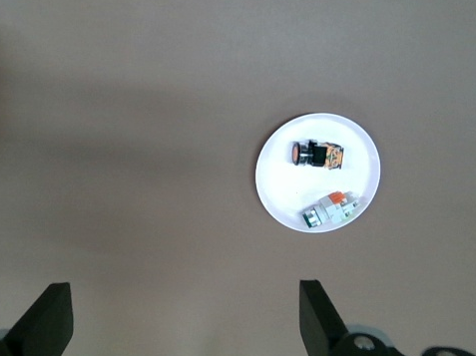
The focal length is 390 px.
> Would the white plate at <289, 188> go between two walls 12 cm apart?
no
